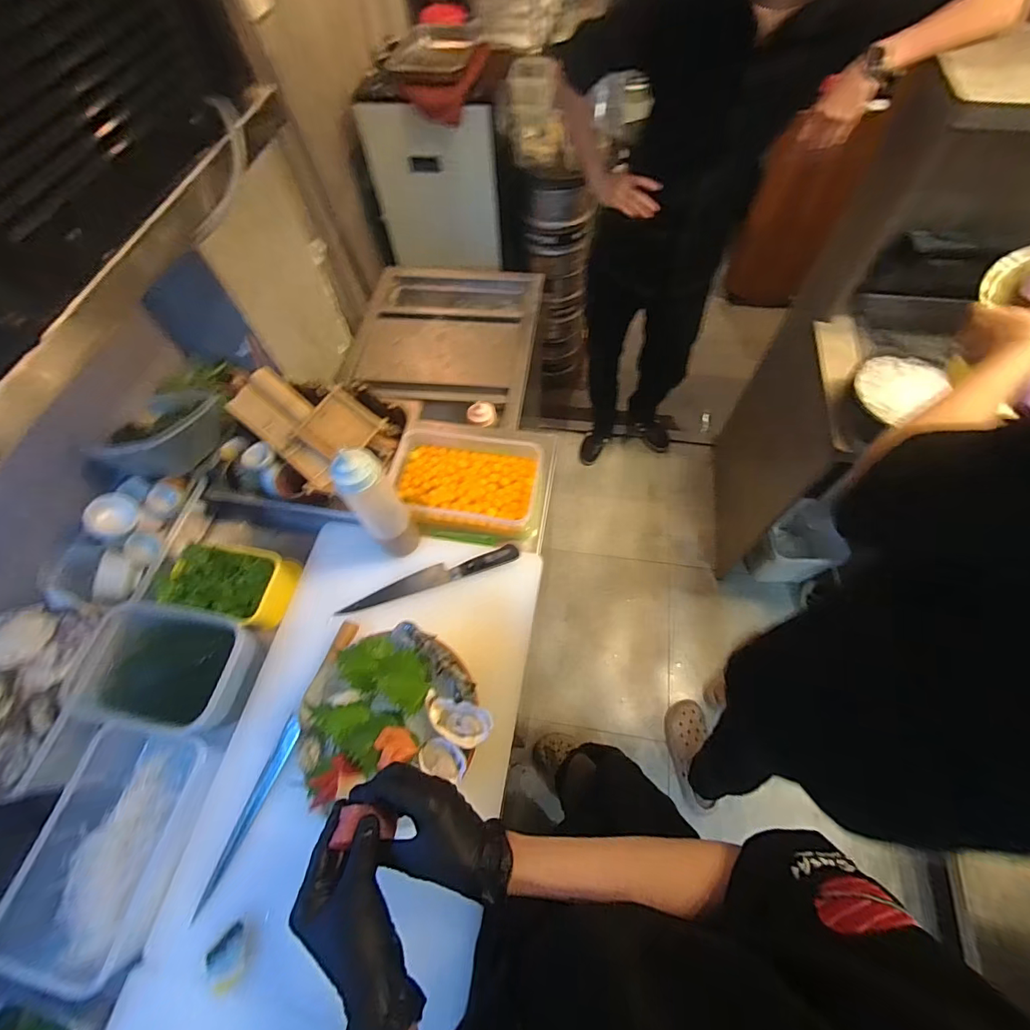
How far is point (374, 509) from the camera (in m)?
0.631
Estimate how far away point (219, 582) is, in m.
0.713
